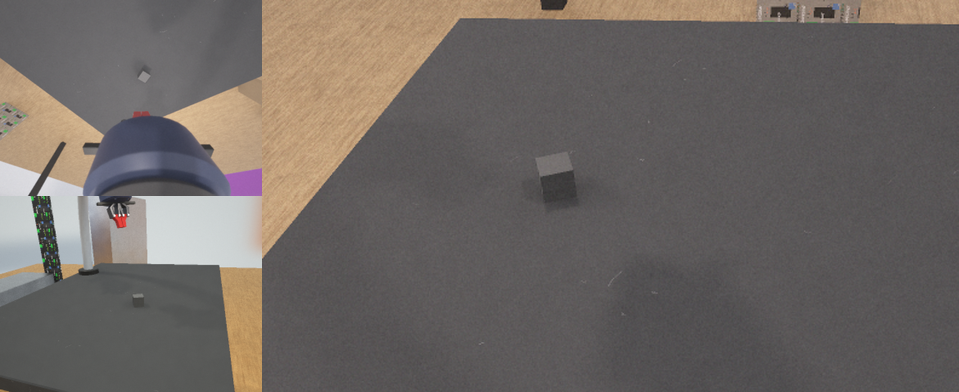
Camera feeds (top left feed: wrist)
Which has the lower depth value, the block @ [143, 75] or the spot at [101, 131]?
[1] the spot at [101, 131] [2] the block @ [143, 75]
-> [2]
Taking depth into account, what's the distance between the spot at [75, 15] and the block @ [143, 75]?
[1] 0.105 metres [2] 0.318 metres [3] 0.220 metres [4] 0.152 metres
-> [3]
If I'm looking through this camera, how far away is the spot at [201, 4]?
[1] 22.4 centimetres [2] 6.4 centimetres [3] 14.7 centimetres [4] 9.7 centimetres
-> [1]
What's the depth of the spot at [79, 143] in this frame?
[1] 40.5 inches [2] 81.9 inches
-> [2]
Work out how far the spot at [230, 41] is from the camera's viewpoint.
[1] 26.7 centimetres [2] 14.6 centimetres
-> [1]
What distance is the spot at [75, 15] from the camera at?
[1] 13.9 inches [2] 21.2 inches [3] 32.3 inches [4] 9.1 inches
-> [4]
